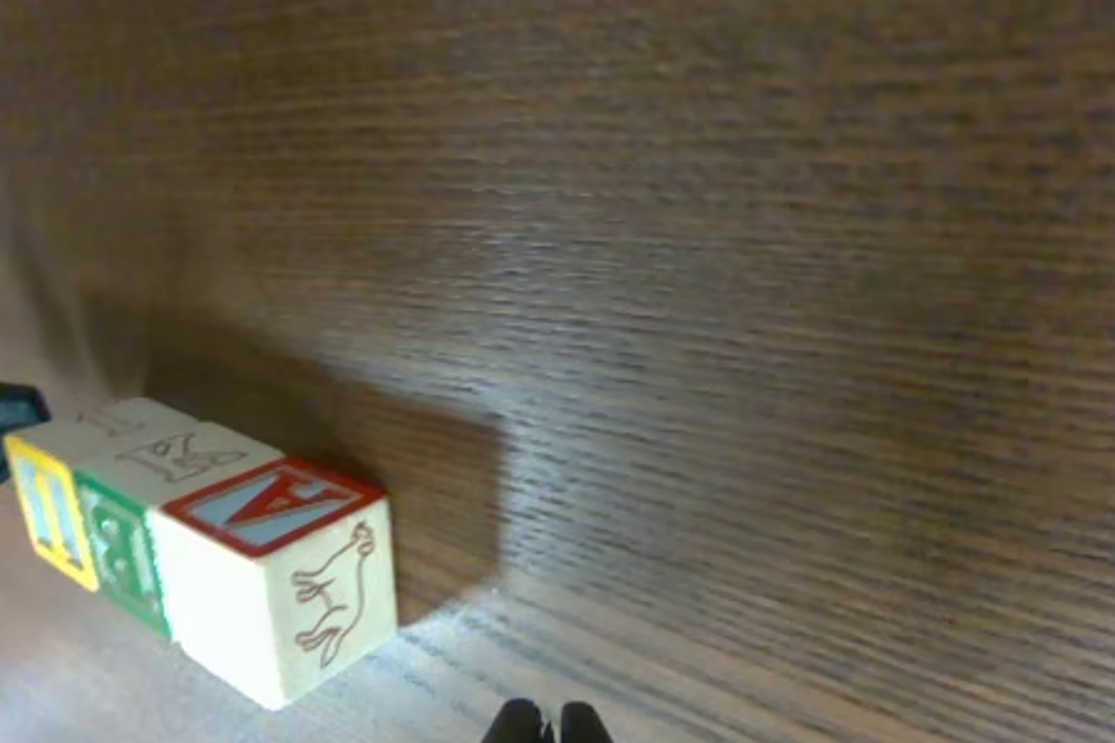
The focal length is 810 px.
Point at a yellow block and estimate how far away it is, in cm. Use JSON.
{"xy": [45, 483], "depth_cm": 16.8}
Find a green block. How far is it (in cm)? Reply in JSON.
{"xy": [117, 533], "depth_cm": 15.3}
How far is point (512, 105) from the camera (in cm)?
10.8
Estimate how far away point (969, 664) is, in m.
0.094
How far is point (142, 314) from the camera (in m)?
0.183
